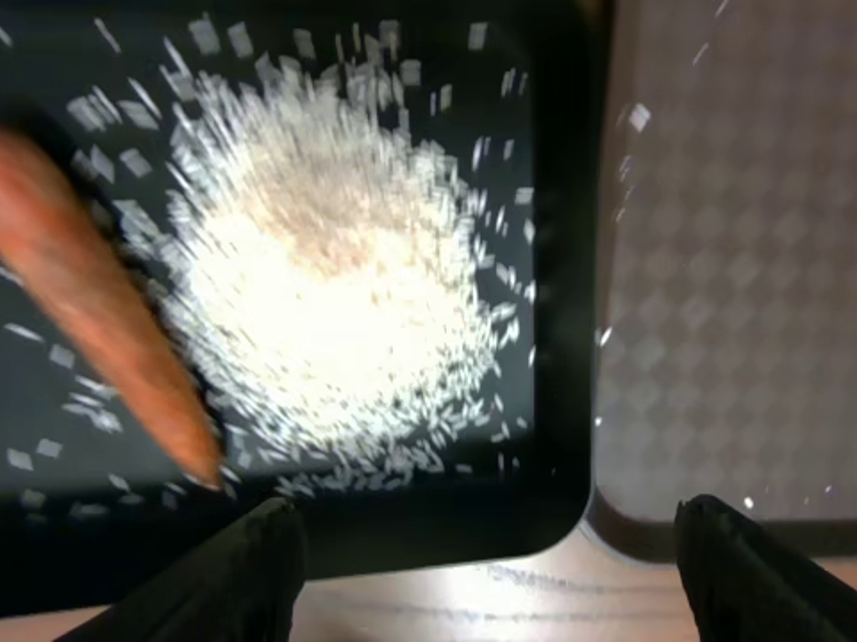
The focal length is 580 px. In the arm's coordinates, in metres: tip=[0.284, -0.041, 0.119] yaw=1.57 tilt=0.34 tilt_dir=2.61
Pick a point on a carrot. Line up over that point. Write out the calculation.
Carrot: at (11, 193)
Going straight down, the gripper lands at: (425, 357)
Error right in the image ≈ -0.117 m
Error up in the image ≈ 0.056 m
Image right, in the arm's axes = (cos(yaw), sin(yaw)) = (cos(1.57), sin(1.57)) = (0.001, 1.000)
Image up, in the arm's axes = (-sin(yaw), cos(yaw)) = (-1.000, 0.001)
Move = error right × image right + error up × image up = -0.117 × (0.001, 1.000) + 0.056 × (-1.000, 0.001) = (-0.056, -0.117) m
New position = tip + move = (0.284, -0.041) + (-0.056, -0.117) = (0.228, -0.158) m
Distance to move = √((-0.056)² + (-0.117)²) = 0.130 m
Already lined up (within 0.02 m)? 0.130 ≥ 0.02, so no
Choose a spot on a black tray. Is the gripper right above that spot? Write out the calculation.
Black tray: at (36, 564)
Going straight down, the gripper lands at: (425, 357)
Error right in the image ≈ -0.135 m
Error up in the image ≈ -0.068 m
Image right, in the arm's axes = (cos(yaw), sin(yaw)) = (cos(1.57), sin(1.57)) = (0.001, 1.000)
Image up, in the arm's axes = (-sin(yaw), cos(yaw)) = (-1.000, 0.001)
Move = error right × image right + error up × image up = -0.135 × (0.001, 1.000) + (-0.068) × (-1.000, 0.001) = (0.068, -0.135) m
New position = tip + move = (0.284, -0.041) + (0.068, -0.135) = (0.352, -0.176) m
Distance to move = √(0.068² + (-0.135)²) = 0.151 m
Lined up (within 0.02 m)? 0.151 ≥ 0.02, so no
